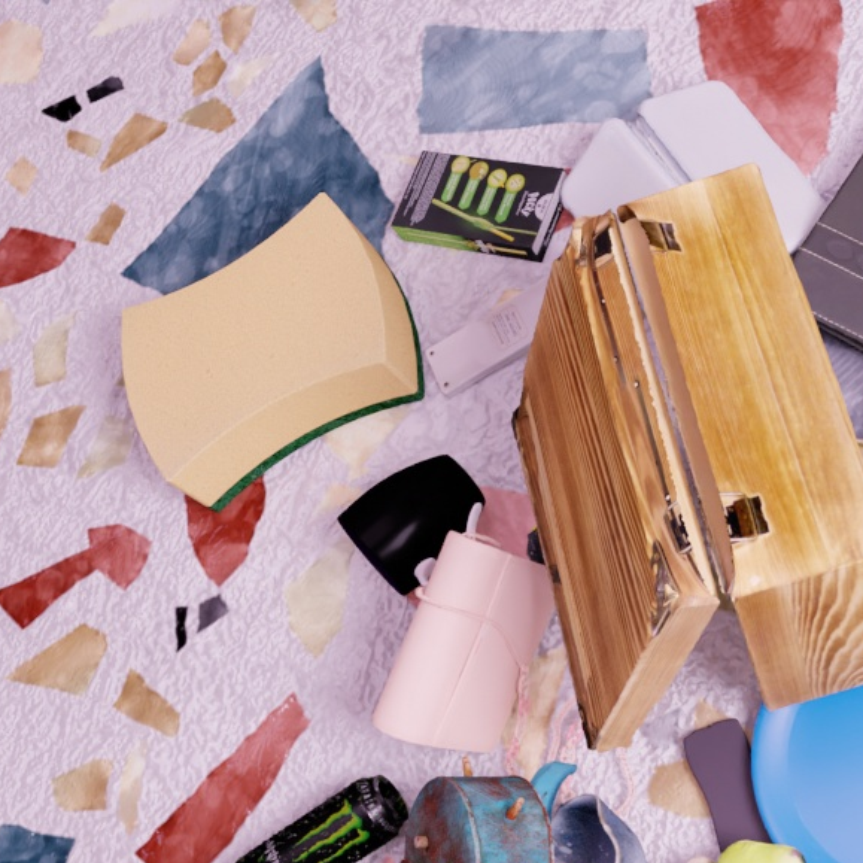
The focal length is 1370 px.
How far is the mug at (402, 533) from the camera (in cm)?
108.6
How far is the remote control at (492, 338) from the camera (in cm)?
117.0
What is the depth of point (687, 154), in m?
1.080
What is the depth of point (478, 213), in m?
1.205
